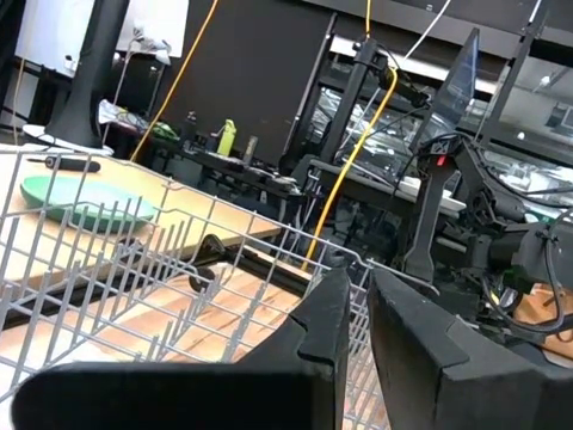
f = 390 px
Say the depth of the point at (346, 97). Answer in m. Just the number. 1.20
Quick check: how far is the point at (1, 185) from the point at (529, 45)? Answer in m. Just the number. 3.84
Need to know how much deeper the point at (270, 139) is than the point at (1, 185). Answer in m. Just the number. 2.82
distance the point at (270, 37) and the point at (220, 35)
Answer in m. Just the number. 0.46
